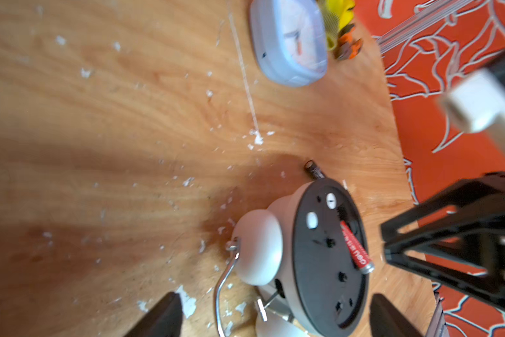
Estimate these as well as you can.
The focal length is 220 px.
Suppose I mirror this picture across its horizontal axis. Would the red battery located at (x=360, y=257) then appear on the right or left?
Right.
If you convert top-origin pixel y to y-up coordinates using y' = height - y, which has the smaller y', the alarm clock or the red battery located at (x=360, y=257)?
The red battery.
